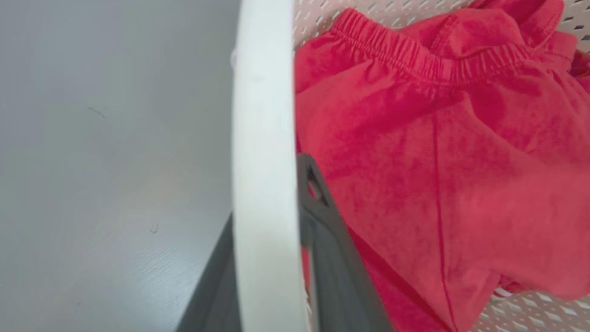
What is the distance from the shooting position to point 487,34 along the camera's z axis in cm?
16.3

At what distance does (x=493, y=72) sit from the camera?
154 millimetres

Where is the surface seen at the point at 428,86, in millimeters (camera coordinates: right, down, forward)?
(71, -43, 160)

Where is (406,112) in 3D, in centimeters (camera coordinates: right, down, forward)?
(5.8, -2.8, 15.8)

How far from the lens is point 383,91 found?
157mm

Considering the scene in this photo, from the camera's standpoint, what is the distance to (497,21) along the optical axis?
0.530ft

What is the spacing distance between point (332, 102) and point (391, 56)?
40 mm

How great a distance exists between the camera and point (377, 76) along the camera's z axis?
0.510ft

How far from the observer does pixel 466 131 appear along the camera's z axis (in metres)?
0.143

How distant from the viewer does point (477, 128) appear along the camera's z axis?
0.467ft

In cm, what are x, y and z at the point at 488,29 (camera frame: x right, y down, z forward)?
(10.7, -7.5, 16.3)

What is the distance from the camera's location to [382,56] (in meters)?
0.155

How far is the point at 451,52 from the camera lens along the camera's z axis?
0.163 meters
